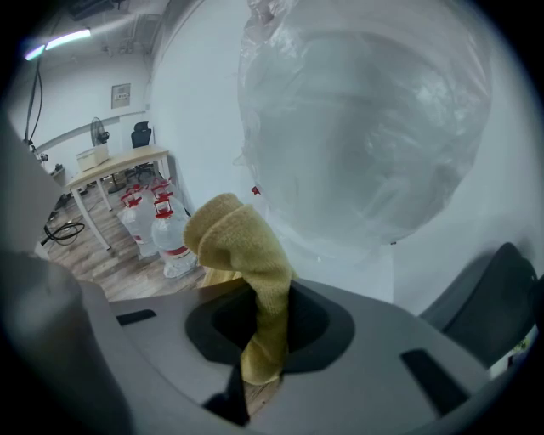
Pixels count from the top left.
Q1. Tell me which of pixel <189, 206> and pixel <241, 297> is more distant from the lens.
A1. Pixel <189, 206>.

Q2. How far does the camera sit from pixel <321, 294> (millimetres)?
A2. 71 millimetres.

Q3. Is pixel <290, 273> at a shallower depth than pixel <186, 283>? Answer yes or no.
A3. Yes.

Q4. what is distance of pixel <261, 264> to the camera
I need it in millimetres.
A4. 81 millimetres.

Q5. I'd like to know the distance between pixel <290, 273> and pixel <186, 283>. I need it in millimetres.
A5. 1050 millimetres.

